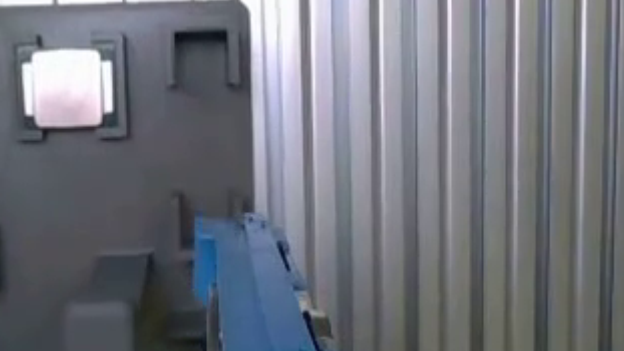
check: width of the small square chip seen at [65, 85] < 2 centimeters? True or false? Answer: False.
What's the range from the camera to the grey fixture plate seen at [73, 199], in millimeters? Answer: 456 millimeters.
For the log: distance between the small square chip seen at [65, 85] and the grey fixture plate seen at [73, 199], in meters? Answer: 0.066 meters.
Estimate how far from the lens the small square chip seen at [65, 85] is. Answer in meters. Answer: 0.438 meters.
